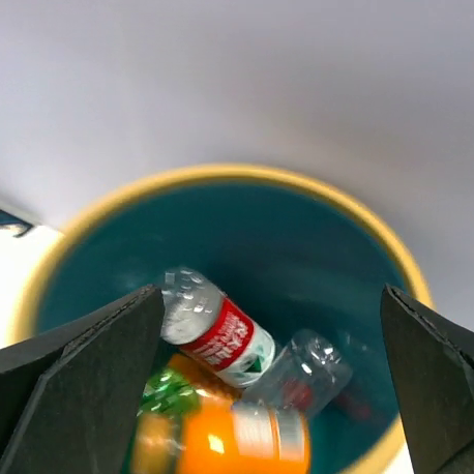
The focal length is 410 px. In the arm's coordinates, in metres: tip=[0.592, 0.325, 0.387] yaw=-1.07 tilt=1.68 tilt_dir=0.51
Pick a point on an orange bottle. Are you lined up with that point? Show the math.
Orange bottle: pixel (240, 448)
Going straight down, the gripper lands at: (256, 425)
Error right in the picture ≈ -0.008 m
Error up in the picture ≈ -0.015 m
Picture right, in the arm's axes = (cos(yaw), sin(yaw)) = (cos(-1.07), sin(-1.07)) = (0.480, -0.877)
Picture up, in the arm's axes = (-sin(yaw), cos(yaw)) = (0.877, 0.480)
Move = error right × picture right + error up × picture up = -0.008 × (0.480, -0.877) + (-0.015) × (0.877, 0.480) = (-0.017, 0.000) m
Target = tip + move = (0.592, 0.325) + (-0.017, 0.000) = (0.575, 0.325) m
Distance to move = √((-0.017)² + 0.000²) = 0.017 m
Lined up (within 0.02 m)? 0.017 < 0.02, so yes
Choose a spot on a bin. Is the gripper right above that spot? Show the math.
Bin: pixel (293, 248)
Going straight down, the gripper lands at: (256, 425)
Error right in the picture ≈ 0.022 m
Error up in the picture ≈ 0.151 m
Picture right, in the arm's axes = (cos(yaw), sin(yaw)) = (cos(-1.07), sin(-1.07)) = (0.480, -0.877)
Picture up, in the arm's axes = (-sin(yaw), cos(yaw)) = (0.877, 0.480)
Move = error right × picture right + error up × picture up = 0.022 × (0.480, -0.877) + 0.151 × (0.877, 0.480) = (0.143, 0.053) m
Target = tip + move = (0.592, 0.325) + (0.143, 0.053) = (0.735, 0.378) m
Distance to move = √(0.143² + 0.053²) = 0.153 m
Lined up (within 0.02 m)? 0.153 ≥ 0.02, so no
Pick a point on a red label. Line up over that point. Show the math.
Red label: pixel (221, 345)
Going straight down, the gripper lands at: (256, 425)
Error right in the picture ≈ -0.032 m
Error up in the picture ≈ 0.092 m
Picture right, in the arm's axes = (cos(yaw), sin(yaw)) = (cos(-1.07), sin(-1.07)) = (0.480, -0.877)
Picture up, in the arm's axes = (-sin(yaw), cos(yaw)) = (0.877, 0.480)
Move = error right × picture right + error up × picture up = -0.032 × (0.480, -0.877) + 0.092 × (0.877, 0.480) = (0.065, 0.072) m
Target = tip + move = (0.592, 0.325) + (0.065, 0.072) = (0.657, 0.397) m
Distance to move = √(0.065² + 0.072²) = 0.097 m
Lined up already (within 0.02 m)? 0.097 ≥ 0.02, so no
